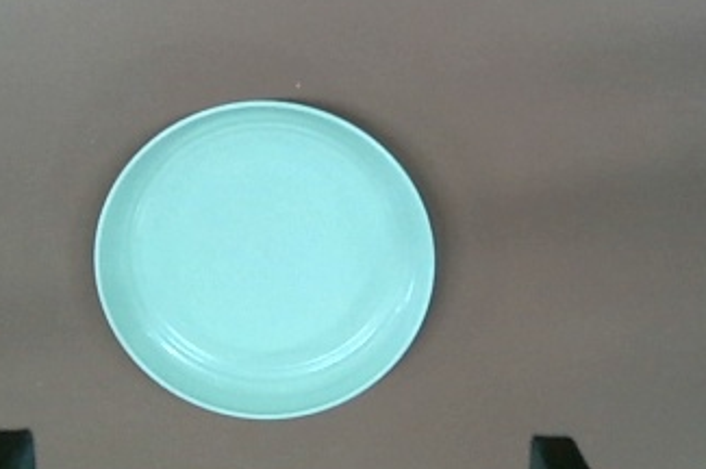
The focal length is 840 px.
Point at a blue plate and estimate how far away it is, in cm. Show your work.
Pixel: (266, 263)
Edges: (94, 259), (433, 259)
Span in the image = 433 − 94 = 339 px
Actual span ≈ 19.6 cm
Depth = focal length × actual span ÷ span in the image = 840 × 19.6 ÷ 339 = 48.6 cm
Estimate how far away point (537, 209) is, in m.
0.505
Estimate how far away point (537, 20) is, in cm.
47.8
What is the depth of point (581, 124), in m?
0.493
